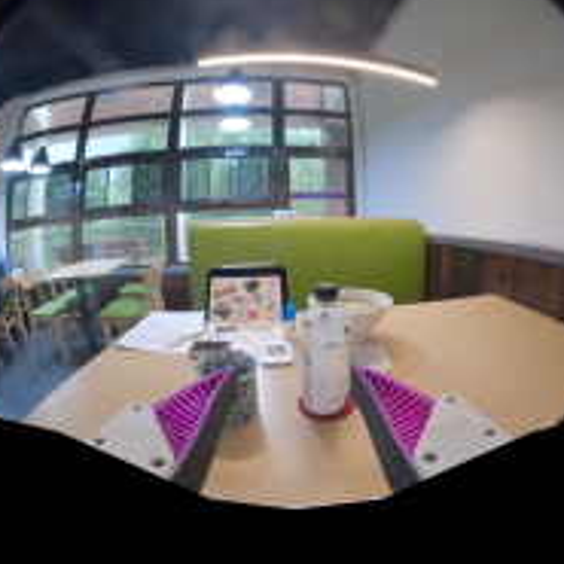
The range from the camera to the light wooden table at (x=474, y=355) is 46.2 cm.
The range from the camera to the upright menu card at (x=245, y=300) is 81.4 cm.
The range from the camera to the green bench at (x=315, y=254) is 138.4 cm.
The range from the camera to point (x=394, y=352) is 53.9 cm.
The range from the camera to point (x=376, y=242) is 144.2 cm.
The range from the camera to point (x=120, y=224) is 278.8 cm.
